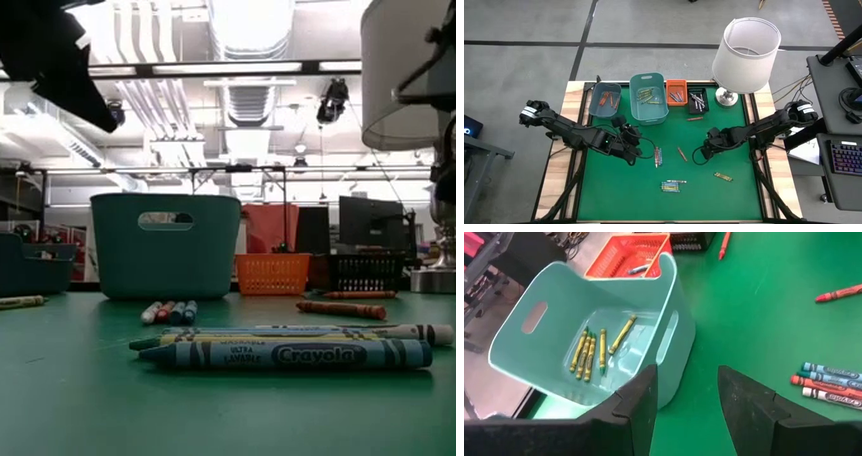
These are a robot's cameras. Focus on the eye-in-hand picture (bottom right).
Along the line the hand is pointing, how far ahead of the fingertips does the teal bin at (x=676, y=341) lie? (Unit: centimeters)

Approx. 13.9 cm.

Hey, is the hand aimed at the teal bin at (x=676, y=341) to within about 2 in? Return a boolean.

True

